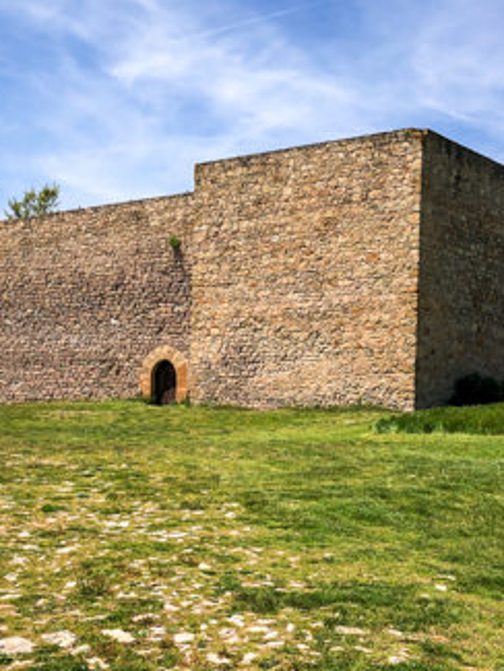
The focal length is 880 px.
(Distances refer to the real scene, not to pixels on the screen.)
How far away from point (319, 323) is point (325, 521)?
14.0 metres

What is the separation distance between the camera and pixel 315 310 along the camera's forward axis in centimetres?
2234

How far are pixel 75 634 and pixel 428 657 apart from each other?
2.12 meters

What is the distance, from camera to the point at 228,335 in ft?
78.8

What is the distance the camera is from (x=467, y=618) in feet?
18.6

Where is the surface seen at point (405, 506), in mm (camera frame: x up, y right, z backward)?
(-1814, 1633, -9183)

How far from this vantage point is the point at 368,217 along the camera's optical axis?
2171 centimetres

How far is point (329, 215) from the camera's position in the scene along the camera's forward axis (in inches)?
879

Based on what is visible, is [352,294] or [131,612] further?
[352,294]

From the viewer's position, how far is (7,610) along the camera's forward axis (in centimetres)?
569

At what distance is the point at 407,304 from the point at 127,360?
1001 centimetres

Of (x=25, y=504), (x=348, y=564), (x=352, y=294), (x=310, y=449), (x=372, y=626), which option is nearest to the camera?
(x=372, y=626)

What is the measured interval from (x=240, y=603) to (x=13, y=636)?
1.50 metres

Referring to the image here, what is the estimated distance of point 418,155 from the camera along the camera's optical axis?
21227 mm

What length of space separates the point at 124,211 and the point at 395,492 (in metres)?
19.2

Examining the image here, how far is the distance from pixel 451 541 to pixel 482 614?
2.07 m

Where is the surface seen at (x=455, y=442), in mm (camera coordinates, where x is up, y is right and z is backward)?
(-1867, 3539, -15178)

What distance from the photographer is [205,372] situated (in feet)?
80.1

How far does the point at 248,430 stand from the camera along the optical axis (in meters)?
18.5

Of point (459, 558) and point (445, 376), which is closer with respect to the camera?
point (459, 558)

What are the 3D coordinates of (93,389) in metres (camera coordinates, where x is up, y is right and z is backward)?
(-1.72, -5.02, -28.05)

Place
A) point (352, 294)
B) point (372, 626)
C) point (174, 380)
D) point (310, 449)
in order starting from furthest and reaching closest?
point (174, 380), point (352, 294), point (310, 449), point (372, 626)
